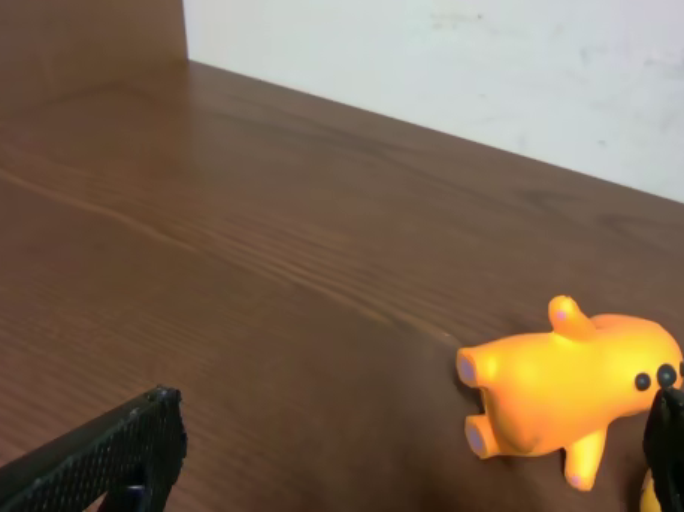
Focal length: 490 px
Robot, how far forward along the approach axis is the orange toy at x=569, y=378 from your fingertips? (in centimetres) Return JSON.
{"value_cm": 11.9}
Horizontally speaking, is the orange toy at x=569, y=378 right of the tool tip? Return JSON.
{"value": true}
